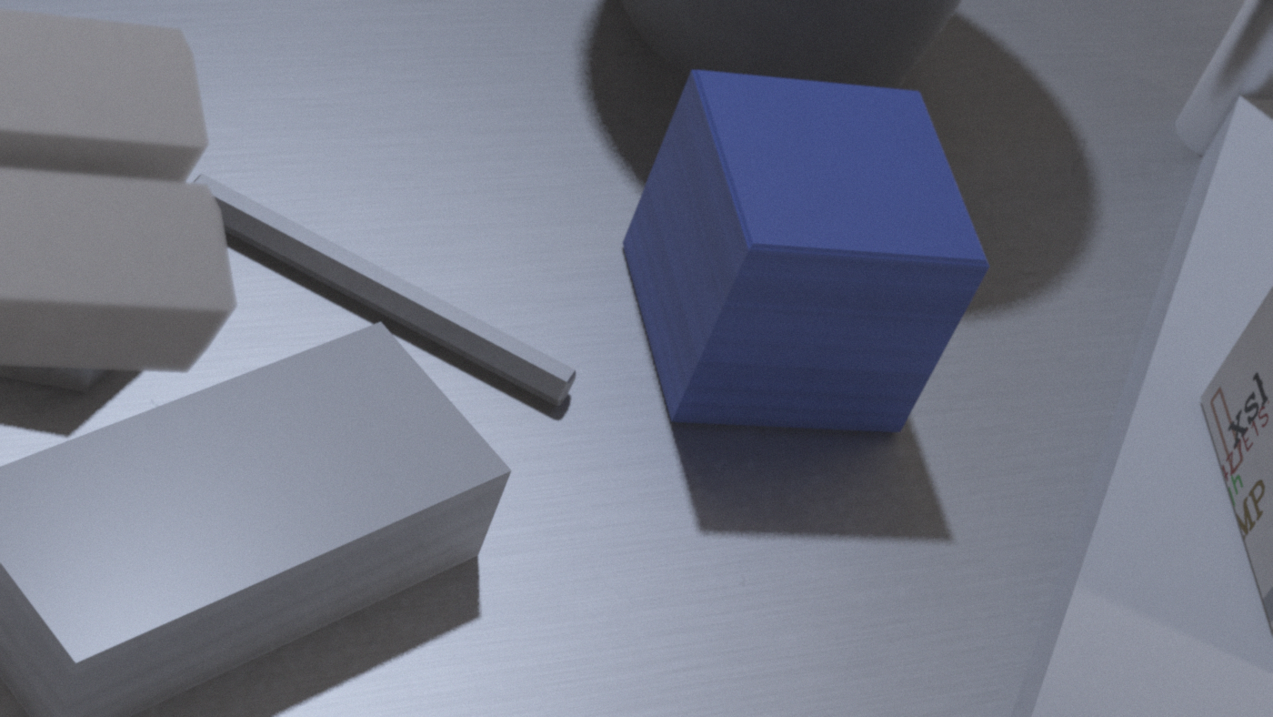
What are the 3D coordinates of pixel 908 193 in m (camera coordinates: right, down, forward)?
(0.045, -0.027, 0.433)

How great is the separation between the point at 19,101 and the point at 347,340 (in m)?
0.194

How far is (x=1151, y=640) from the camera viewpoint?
0.414m

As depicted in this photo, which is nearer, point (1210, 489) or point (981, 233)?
point (1210, 489)

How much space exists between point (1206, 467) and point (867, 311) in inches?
2.62

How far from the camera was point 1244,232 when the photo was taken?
49.6cm

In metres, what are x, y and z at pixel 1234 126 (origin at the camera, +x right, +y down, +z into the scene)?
(0.118, -0.046, 0.519)

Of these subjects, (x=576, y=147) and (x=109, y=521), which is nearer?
(x=109, y=521)

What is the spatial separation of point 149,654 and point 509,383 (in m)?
0.096

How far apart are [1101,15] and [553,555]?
216 millimetres

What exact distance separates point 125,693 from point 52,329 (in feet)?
0.548

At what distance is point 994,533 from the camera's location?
0.445 m

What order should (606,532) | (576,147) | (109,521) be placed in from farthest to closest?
(576,147), (606,532), (109,521)

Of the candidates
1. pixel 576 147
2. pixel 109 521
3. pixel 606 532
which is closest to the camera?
pixel 109 521

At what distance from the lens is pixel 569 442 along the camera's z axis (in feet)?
1.414

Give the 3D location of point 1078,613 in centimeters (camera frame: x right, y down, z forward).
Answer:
(6.9, 4.0, 41.3)

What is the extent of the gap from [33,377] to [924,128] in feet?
0.503

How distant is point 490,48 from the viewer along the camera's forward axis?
0.496 m

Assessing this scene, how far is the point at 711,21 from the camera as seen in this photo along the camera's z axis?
495mm

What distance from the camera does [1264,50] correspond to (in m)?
0.520

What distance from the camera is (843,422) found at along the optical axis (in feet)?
1.475

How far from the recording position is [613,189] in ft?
1.568
